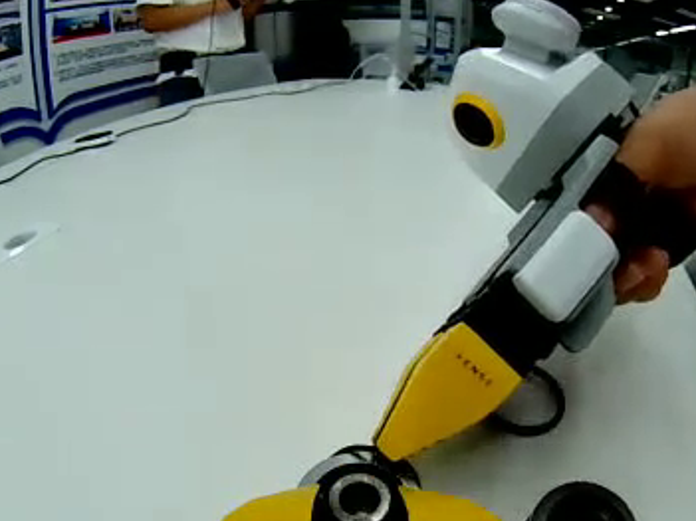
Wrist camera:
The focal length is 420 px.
**Question:** the depth at the point at (92, 278)?
**Answer:** around 0.269m

**Question:** Please tell me the depth of the point at (225, 32) as seen from the camera.
**Answer:** around 1.395m

**Question:** Is the small metal wheel at (357, 508) more in the foreground than the point at (10, 220)? Reply YES or NO.
**Answer:** YES

**Question:** Depth estimate for the point at (326, 343), please.
**Answer:** around 0.212m

**Question:** Give the 3D distance separating the point at (478, 254) and the small metal wheel at (357, 508).
**Answer:** around 0.226m

**Question:** Which is the closer of the two, the point at (478, 254) or the point at (100, 14)?
**Answer:** the point at (478, 254)

**Question:** What's the z-distance of the point at (231, 393) from the camera?
**Answer:** around 0.181m

**Question:** How far is the point at (231, 393) located from the point at (225, 32)?
**Answer:** around 1.592m

